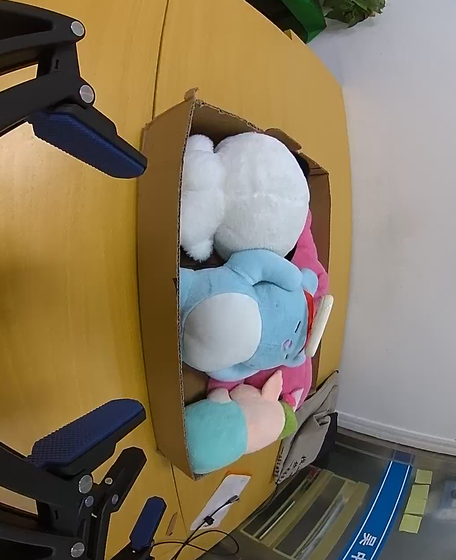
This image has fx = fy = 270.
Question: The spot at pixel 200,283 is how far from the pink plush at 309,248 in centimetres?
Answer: 23.0

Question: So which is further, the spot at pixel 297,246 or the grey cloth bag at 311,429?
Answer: grey cloth bag at 311,429

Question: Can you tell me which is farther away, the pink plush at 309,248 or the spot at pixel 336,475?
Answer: spot at pixel 336,475

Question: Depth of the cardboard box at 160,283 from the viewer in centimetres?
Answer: 25.5

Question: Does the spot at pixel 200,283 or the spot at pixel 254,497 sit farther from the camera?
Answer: spot at pixel 254,497

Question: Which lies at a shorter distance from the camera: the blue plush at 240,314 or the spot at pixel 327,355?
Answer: blue plush at 240,314

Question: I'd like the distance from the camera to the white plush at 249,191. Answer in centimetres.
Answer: 25.9

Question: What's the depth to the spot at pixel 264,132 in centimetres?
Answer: 29.8

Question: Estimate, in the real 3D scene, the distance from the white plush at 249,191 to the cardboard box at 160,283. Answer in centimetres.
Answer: 12.5

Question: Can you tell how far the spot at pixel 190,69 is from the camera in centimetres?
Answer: 30.0

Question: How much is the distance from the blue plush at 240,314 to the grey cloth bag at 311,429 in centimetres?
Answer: 61.3

